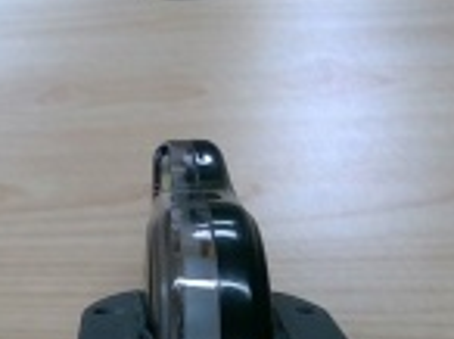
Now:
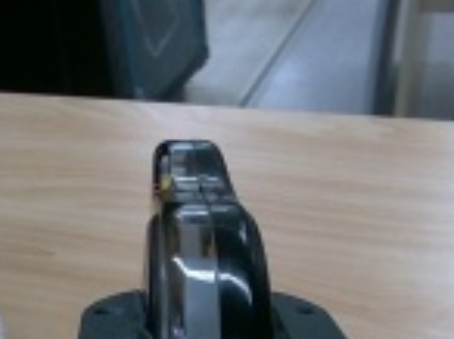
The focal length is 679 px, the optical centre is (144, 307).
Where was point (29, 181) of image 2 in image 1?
out of view
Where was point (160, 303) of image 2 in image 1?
on the gripper
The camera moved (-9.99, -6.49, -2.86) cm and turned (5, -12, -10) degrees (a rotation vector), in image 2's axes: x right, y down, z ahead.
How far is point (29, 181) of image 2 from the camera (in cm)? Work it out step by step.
In image 1: out of view, so can't triangulate
Depth by eye ~ 44.0 cm
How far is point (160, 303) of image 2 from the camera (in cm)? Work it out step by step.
In image 1: it moves with the camera, so can't triangulate
Depth by eye ~ 9.3 cm
